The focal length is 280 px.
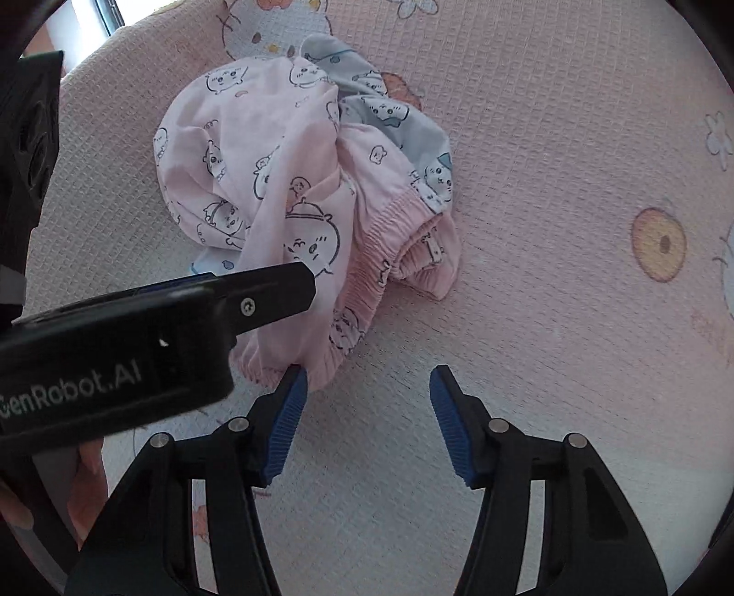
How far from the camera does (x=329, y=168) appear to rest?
0.111 meters

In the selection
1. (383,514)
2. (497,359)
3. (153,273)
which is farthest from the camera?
(153,273)

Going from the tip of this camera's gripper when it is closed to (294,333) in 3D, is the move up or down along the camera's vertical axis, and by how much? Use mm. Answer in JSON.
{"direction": "up", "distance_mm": 24}

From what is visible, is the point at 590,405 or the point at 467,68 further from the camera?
the point at 467,68

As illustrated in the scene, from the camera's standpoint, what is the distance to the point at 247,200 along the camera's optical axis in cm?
10.8

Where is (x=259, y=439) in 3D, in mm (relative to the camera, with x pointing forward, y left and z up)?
(70, 30, -40)

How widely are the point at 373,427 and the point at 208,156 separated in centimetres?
17.3

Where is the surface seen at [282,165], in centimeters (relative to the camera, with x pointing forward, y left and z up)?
(9.7, 3.2, 5.2)

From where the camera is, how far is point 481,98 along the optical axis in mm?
187

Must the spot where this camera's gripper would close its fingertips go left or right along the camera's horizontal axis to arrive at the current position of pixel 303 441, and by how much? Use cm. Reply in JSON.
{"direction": "left", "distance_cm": 3.6}

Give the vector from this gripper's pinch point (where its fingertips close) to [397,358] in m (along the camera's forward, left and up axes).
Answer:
(0.030, -0.017, 0.004)

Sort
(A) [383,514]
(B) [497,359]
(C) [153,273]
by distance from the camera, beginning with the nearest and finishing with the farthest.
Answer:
(A) [383,514] → (B) [497,359] → (C) [153,273]

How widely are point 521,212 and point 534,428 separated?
15.6 cm

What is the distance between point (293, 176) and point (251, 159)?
0.094ft

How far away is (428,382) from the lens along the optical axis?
0.151 m

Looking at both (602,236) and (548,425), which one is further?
(602,236)

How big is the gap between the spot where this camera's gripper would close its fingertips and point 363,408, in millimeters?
29

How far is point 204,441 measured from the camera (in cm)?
6.7

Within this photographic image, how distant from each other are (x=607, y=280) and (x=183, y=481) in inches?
10.39

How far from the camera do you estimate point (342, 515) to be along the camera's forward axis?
0.396ft

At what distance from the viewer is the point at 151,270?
211 millimetres

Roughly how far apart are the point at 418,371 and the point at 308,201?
106 millimetres

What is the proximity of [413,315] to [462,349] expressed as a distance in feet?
0.118

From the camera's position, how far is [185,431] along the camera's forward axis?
0.148 m

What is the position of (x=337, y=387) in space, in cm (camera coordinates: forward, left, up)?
(15.5, 1.6, -4.9)

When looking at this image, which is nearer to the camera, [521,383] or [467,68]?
[521,383]

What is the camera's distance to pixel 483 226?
192 mm
